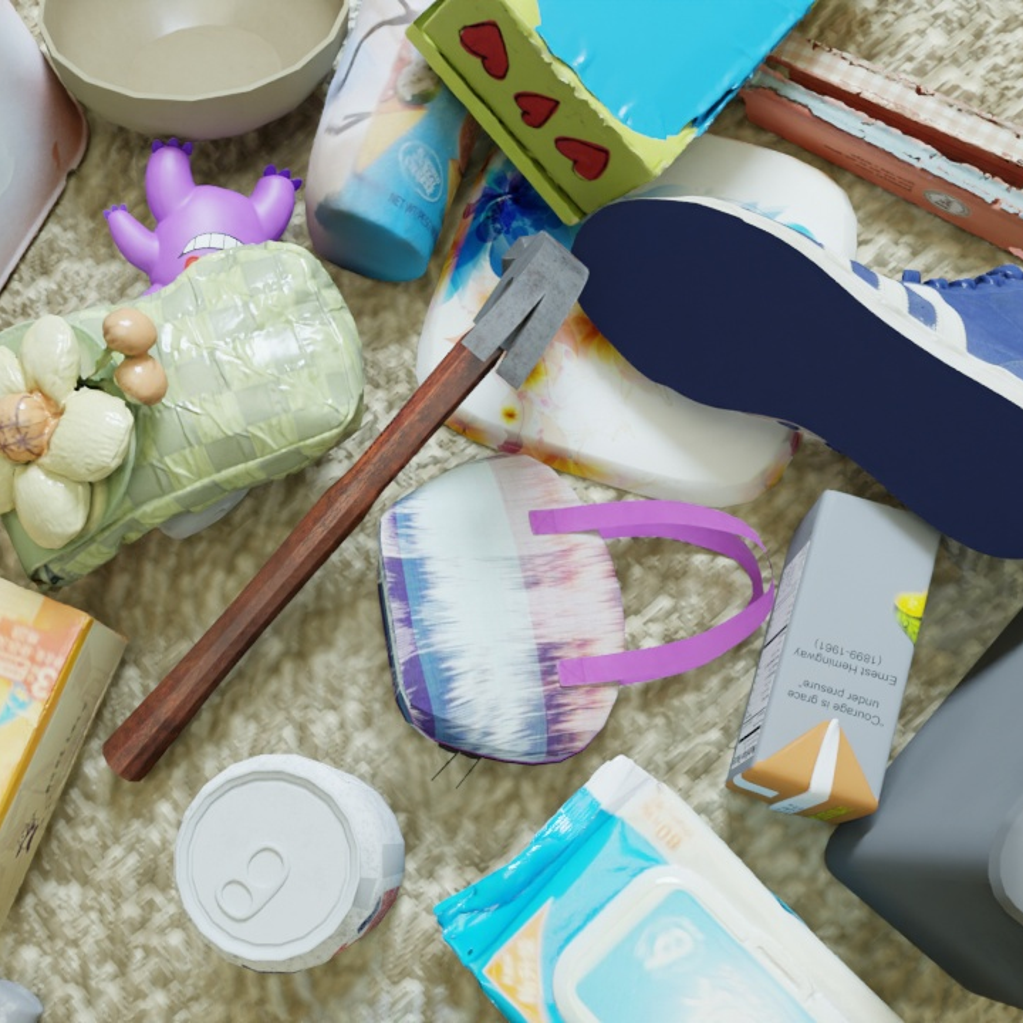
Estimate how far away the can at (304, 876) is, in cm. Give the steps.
Edges: (174, 863), (404, 863)
Real span ≈ 9.2 cm
Span in the image = 404 - 174 = 230 px
Focal length ≈ 1300 px
Distance = focal length × real span / span in the image = 1300 × 9.2 / 230 = 52.0 cm
